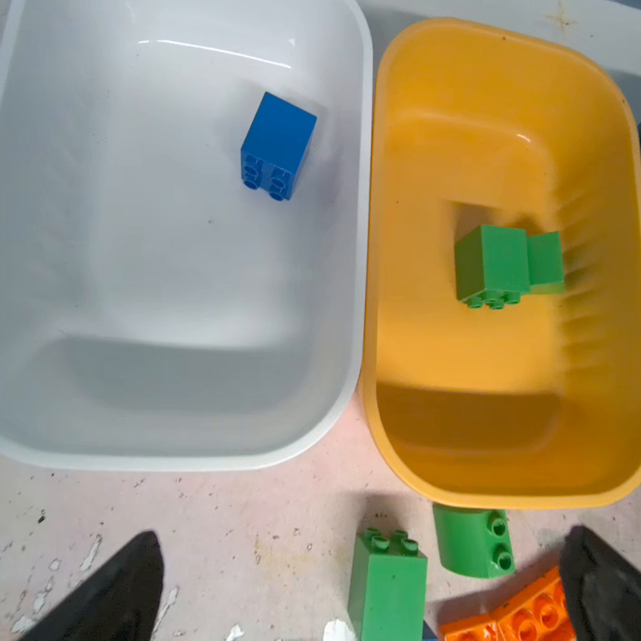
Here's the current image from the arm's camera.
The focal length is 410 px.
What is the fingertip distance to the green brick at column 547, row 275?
Looks like 8.0 inches.
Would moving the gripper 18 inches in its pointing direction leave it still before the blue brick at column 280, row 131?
no
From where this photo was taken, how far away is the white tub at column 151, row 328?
Its depth is about 8.8 inches.
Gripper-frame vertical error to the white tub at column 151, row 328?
It's 0.9 inches down in the gripper's frame.
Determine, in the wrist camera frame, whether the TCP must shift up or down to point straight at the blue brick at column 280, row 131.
It's up.
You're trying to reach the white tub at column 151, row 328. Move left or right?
Going by the photo, left.
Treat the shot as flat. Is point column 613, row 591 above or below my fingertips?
Point column 613, row 591 appears below the fingertips in the shot.
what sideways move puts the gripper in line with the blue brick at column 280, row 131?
Maybe 1.7 inches left.
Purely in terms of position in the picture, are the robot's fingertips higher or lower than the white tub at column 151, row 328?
In the picture, the robot's fingertips appear lower than the white tub at column 151, row 328.
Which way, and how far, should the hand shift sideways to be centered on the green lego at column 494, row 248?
Just about 3.2 inches right.
